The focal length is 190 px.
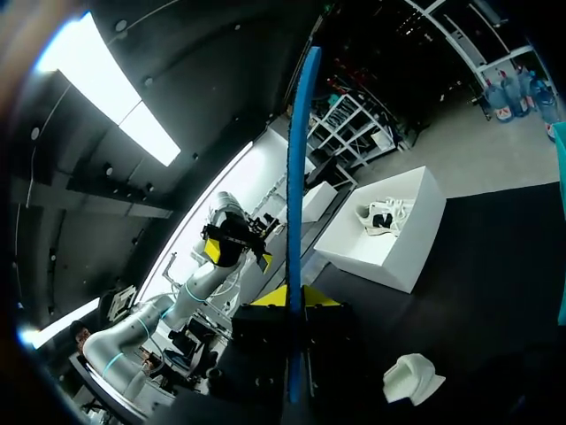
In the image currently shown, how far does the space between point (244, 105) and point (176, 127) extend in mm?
2134

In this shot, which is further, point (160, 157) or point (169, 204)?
point (169, 204)

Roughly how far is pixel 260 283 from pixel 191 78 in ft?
10.206

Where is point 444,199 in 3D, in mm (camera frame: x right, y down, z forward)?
(436, -54, 418)

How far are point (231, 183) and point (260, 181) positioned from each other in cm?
74.3

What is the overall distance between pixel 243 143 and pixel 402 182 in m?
4.717

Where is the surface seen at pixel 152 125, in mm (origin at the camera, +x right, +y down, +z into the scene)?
(-1339, -862, 1178)

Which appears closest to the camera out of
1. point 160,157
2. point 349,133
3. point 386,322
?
point 386,322

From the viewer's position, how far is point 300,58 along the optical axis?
2.783 meters

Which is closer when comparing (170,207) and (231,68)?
(231,68)

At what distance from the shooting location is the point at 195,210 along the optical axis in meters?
4.148

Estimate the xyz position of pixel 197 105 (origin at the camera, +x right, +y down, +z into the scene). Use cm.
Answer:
(-187.4, -212.7, 269.0)

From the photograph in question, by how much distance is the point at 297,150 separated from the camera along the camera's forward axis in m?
0.078

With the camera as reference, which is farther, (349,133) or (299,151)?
(349,133)

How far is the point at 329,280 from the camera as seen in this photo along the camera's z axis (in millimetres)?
711

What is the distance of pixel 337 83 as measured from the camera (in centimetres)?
247.1

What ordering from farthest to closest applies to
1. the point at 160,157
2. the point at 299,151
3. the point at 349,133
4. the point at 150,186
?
the point at 349,133
the point at 150,186
the point at 160,157
the point at 299,151

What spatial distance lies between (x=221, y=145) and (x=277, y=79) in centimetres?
220.2

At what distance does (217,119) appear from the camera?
3654mm

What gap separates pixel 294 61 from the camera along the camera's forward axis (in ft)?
9.451

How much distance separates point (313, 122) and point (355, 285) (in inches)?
167.83

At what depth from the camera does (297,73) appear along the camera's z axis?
3209 mm

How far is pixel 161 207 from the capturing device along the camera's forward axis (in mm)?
3420
